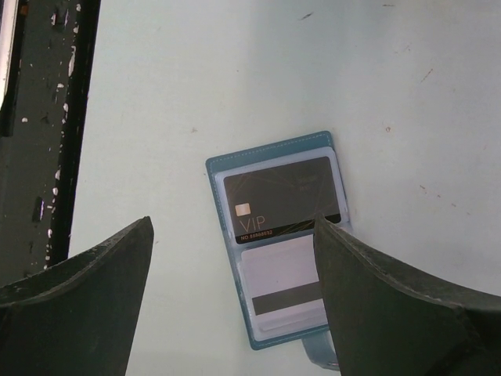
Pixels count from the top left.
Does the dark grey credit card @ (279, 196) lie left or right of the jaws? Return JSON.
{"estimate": "right"}
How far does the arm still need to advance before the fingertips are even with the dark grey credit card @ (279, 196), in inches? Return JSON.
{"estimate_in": 3.2}
